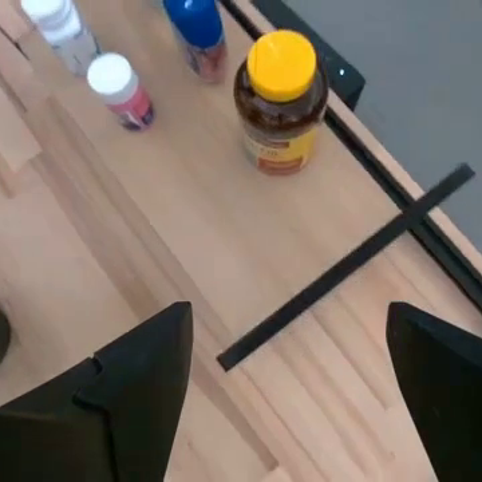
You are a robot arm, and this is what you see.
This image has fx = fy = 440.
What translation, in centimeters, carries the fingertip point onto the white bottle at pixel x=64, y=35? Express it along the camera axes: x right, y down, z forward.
(-18.3, -20.7, 28.5)
